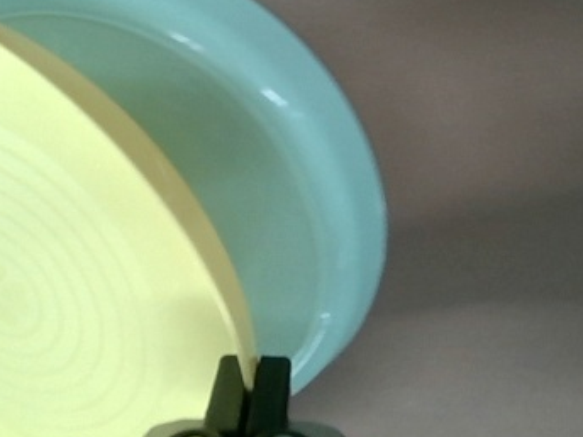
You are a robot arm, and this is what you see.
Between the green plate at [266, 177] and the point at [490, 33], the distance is 7.4 centimetres.
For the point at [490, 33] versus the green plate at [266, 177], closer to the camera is the point at [490, 33].
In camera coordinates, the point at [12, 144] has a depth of 15.9 centimetres.
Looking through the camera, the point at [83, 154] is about 15.3 centimetres away.
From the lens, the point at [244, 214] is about 19.9 centimetres away.
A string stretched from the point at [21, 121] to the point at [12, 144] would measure 0.8 centimetres.
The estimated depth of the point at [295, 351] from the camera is 21.6 centimetres.
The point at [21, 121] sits 15.4 centimetres from the camera.
